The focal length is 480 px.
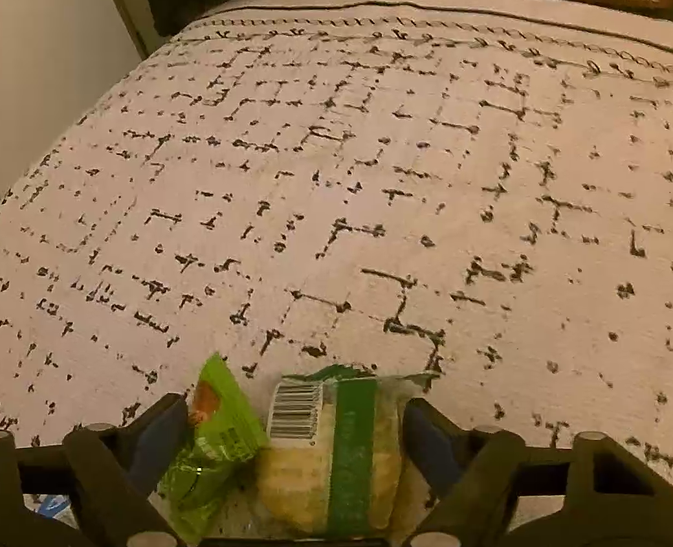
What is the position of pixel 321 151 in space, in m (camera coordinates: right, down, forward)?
(-0.007, -0.063, 0.245)

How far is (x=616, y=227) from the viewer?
176 millimetres

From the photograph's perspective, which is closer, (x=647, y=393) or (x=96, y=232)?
(x=647, y=393)

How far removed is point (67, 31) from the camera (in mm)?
1060

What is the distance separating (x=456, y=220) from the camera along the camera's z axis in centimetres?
20.0

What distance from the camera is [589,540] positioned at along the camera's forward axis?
0.171 ft

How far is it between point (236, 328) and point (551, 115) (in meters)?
0.19

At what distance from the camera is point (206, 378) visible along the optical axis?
0.15 metres

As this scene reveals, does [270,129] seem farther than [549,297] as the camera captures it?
Yes

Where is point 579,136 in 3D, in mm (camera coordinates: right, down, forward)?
(122, -69, 214)

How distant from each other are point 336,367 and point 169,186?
15.3 centimetres

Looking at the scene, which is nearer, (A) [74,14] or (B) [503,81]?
(B) [503,81]

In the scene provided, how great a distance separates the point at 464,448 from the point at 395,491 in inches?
1.83

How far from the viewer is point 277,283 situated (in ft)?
0.66

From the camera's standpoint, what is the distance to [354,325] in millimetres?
182

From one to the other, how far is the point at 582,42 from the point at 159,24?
1.535 feet

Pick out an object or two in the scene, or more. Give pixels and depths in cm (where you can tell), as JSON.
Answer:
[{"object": "green packet", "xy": [210, 445], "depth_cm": 13.6}, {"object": "green band", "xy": [353, 457]}]

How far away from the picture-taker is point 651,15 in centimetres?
30.7
